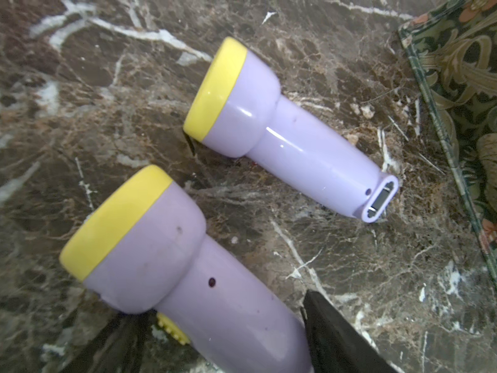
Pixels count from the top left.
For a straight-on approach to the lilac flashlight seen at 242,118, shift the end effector one centimetre right and seven centimetres up.
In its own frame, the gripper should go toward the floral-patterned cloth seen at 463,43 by twenty-one centimetres right and eleven centimetres up.
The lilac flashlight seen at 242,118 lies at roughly nine centimetres from the camera.
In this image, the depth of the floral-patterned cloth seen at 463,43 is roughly nineteen centimetres.
